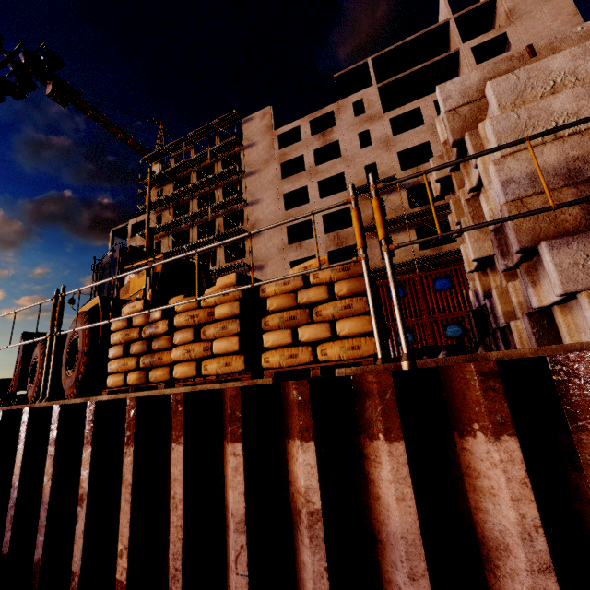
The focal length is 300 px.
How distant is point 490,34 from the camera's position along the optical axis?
87.1 feet

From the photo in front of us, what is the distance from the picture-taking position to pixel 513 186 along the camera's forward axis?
222 cm

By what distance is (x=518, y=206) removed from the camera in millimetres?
2191

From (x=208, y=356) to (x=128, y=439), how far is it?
1222mm

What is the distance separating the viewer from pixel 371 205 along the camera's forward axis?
27.7 metres

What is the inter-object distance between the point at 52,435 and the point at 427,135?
32.3 meters

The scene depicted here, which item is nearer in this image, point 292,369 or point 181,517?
point 181,517

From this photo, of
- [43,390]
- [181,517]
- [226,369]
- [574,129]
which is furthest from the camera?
[43,390]

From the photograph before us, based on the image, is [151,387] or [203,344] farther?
[151,387]

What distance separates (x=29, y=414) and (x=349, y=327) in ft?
10.7

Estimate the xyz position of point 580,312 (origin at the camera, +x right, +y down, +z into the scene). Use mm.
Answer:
(2044, 122, 2113)

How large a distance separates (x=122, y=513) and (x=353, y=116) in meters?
35.7

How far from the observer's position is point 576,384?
138 centimetres

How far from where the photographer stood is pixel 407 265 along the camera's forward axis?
80.2 ft

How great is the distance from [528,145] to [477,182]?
4.88 feet

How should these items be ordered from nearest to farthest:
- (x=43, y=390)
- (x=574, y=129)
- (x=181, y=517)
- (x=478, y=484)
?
(x=478, y=484) → (x=181, y=517) → (x=574, y=129) → (x=43, y=390)

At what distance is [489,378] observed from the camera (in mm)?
1447

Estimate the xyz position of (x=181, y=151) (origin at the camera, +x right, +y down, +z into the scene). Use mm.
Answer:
(-15920, -20045, 41250)

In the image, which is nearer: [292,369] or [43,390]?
[292,369]

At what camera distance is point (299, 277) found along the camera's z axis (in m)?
3.25

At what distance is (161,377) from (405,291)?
15.6 metres

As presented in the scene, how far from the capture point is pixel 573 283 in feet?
6.23

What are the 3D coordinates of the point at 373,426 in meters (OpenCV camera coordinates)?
(0.44, 0.74, 1.66)
